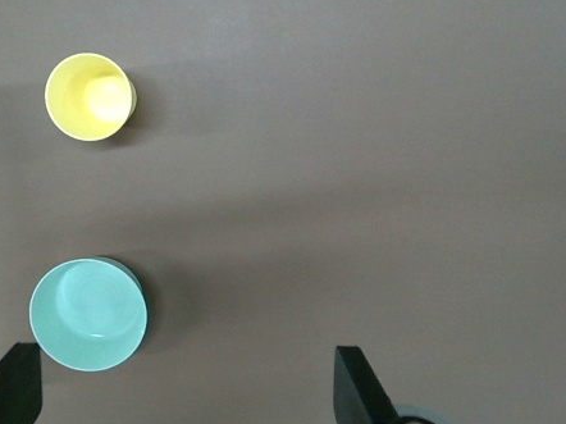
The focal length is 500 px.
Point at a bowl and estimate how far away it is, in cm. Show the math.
Position in the image: (88, 314)
Edges: (30, 315), (147, 315)
Apparent span = 147 - 30 = 117 px
Real span ≈ 12.2 cm
Depth = focal length · real span / apparent span = 500 · 12.2 / 117 = 52.1 cm
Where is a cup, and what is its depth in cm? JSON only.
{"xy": [91, 97], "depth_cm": 50.9}
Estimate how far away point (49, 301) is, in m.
0.529
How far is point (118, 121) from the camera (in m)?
0.514
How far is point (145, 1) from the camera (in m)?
0.500
